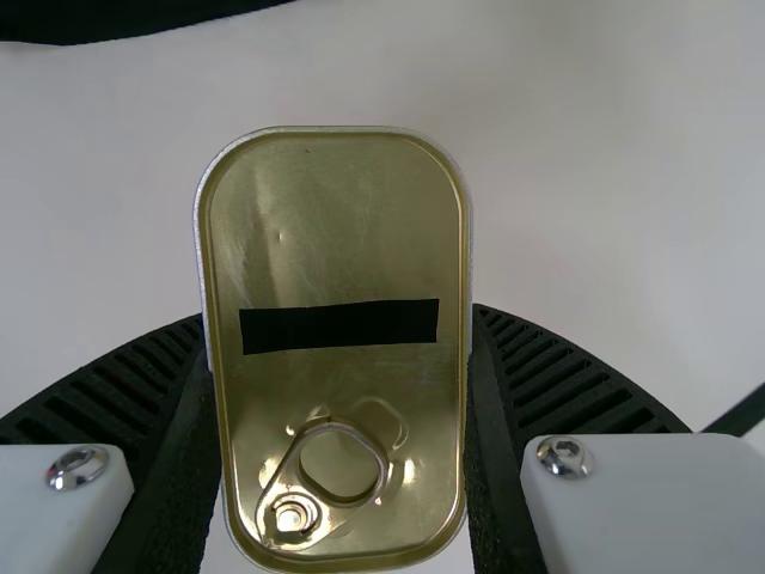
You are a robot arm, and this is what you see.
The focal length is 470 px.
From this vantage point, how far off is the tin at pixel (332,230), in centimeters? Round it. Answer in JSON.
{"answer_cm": 10}
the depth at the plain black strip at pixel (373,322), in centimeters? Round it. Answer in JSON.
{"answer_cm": 10}
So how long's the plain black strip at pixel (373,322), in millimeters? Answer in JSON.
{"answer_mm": 40}
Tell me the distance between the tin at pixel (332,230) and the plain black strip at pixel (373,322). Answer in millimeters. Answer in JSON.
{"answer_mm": 21}
